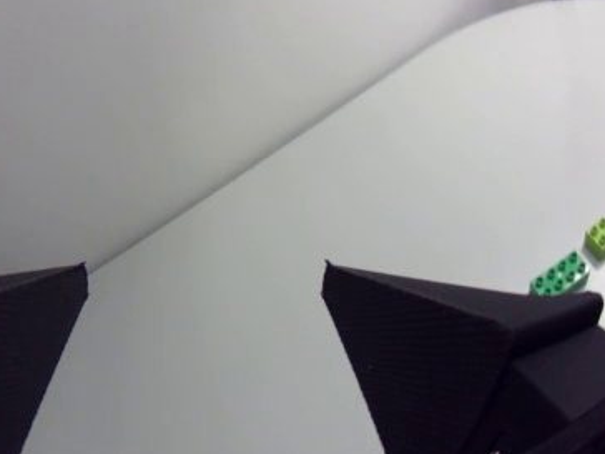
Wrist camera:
What is the depth value of point column 429, row 123? (Unit: mm)

610 mm.

how much behind point column 223, row 301 is point column 14, row 212
(Unit: mm)

81 mm.

Give me the depth of point column 183, row 443. (Unit: mm)

365 mm.

How far away from the viewer does point column 308, row 260 sit? (Unit: mm)

514 mm.

Let me know the depth of point column 180, row 127. (Unit: mm)

679 mm.

Distance between point column 183, row 443 and point column 97, row 172 please
(Unit: mm)

528 mm.

Point column 180, row 127 from point column 14, row 212, distance? (Unit: mm)

393 mm.

